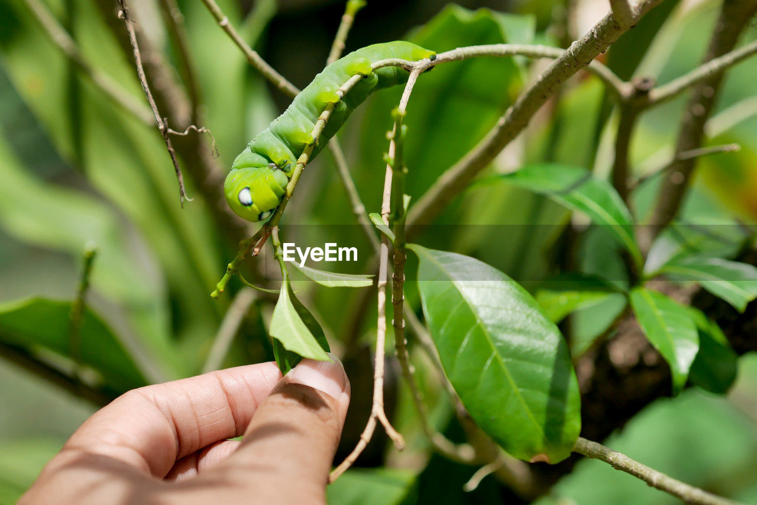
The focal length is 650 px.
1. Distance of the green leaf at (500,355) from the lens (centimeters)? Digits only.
19.5
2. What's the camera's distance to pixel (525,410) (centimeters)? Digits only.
19.2
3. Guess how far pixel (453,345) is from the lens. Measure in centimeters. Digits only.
19.7
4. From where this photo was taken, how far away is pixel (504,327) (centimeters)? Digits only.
19.7
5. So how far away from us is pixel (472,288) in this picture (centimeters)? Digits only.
20.3
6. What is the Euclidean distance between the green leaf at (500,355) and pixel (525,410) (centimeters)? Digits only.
1.7
